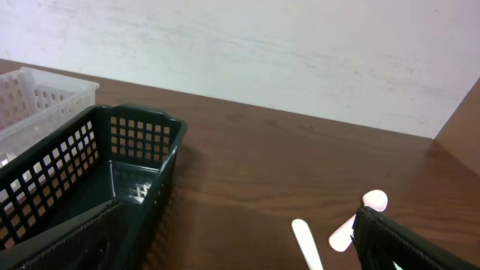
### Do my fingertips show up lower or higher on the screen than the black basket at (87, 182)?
lower

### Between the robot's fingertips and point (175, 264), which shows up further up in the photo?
the robot's fingertips

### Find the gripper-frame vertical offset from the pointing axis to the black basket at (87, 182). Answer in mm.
down by 111 mm

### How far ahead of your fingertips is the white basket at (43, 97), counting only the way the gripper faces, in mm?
282 mm

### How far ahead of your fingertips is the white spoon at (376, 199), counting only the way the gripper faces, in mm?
229 mm

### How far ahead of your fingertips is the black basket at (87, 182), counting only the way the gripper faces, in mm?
178 mm

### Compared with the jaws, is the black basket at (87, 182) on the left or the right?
left

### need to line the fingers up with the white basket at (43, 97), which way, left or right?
left

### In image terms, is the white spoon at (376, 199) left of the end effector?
no

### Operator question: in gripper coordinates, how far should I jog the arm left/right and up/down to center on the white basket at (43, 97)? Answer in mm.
left by 296 mm, then down by 30 mm

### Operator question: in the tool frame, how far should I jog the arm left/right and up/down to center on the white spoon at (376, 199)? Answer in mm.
right by 213 mm, then down by 178 mm

